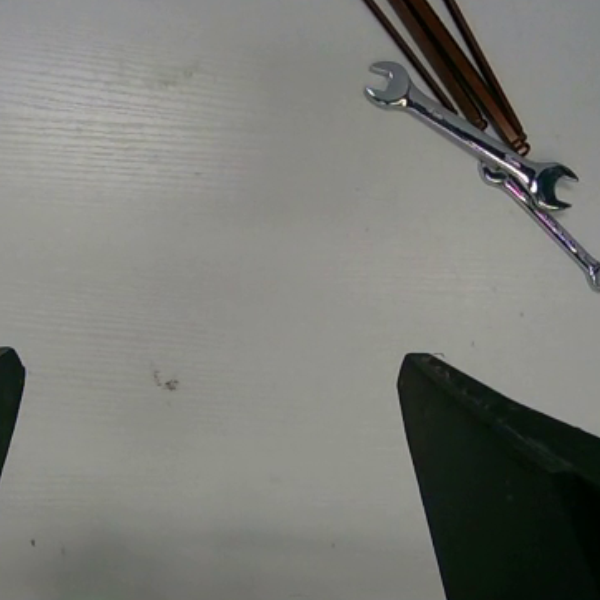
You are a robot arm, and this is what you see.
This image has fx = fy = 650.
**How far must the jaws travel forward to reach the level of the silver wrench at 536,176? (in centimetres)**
24.4 cm.

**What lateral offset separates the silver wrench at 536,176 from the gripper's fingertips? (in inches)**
8.0 in right.

